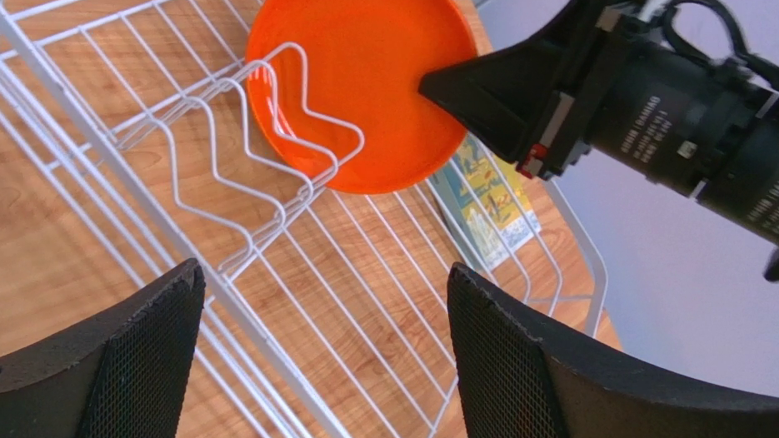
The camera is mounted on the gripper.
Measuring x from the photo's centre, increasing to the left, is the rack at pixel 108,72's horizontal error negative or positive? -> Positive
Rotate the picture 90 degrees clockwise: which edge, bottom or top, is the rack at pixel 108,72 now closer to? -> Top
